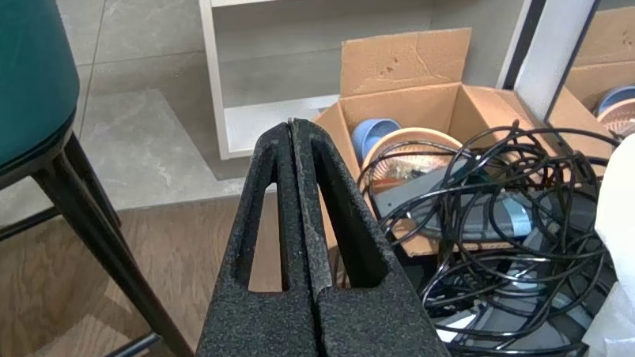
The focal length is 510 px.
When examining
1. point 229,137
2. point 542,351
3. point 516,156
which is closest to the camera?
point 542,351

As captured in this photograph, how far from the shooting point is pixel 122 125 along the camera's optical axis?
4.225 ft

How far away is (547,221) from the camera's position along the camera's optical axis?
680mm

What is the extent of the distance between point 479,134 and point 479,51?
0.809 feet

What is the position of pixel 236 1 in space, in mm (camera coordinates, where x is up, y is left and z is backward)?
(290, 135, -818)

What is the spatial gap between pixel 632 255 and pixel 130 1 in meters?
1.710

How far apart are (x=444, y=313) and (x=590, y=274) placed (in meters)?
0.163

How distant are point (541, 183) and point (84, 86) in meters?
1.204

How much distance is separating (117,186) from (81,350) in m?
0.392

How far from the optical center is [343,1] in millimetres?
1246

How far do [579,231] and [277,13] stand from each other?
2.780 ft

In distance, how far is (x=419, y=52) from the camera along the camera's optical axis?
970 mm

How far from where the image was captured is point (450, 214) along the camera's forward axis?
26.99 inches

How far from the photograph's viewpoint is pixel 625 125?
1.084m

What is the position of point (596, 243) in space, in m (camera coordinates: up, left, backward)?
(-0.073, -0.315, -0.632)

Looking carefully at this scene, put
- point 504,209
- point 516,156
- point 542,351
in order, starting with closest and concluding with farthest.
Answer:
point 542,351 → point 504,209 → point 516,156

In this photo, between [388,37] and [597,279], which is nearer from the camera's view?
[597,279]

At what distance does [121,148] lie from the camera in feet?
4.024

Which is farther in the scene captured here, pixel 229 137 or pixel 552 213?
pixel 229 137

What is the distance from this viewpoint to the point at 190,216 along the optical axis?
3.581 ft

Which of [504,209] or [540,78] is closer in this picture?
[504,209]

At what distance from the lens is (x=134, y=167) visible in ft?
3.886

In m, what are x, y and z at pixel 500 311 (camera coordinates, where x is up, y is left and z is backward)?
(-0.150, -0.204, -0.616)
